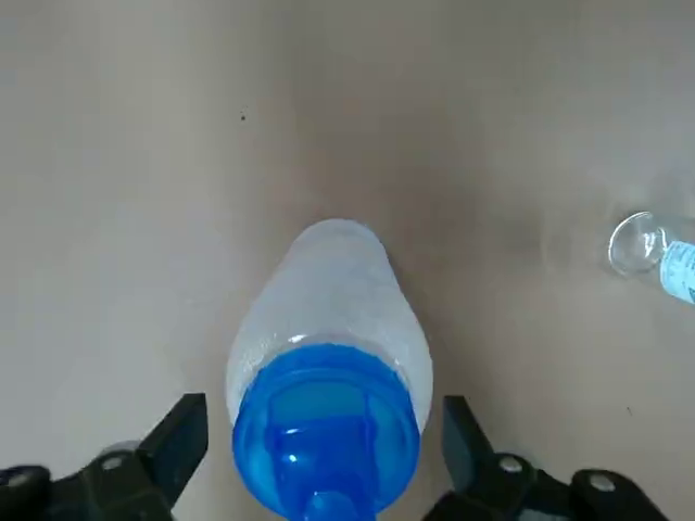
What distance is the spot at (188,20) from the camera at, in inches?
roughly 12.8 in

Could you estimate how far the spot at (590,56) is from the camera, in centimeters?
roughly 33.6 cm

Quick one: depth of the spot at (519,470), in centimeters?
roughly 9.5 cm

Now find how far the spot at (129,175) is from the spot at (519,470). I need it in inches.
roughly 14.3 in

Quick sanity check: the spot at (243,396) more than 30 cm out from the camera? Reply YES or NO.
NO

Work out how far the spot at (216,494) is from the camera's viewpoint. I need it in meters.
roughly 0.424 m

